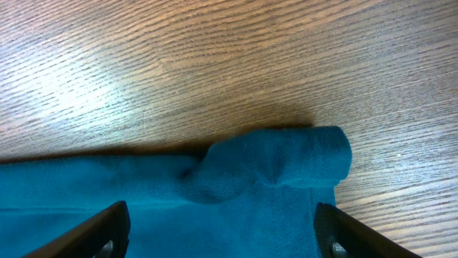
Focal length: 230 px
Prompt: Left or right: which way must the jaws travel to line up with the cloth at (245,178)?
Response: Right, I think.

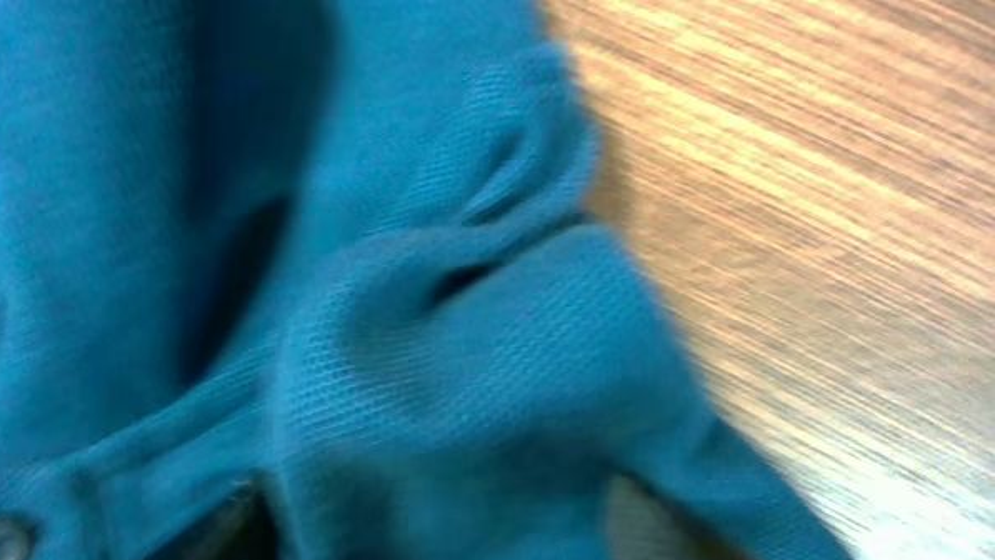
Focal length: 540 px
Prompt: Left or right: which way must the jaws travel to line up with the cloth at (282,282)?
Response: Left, I think.

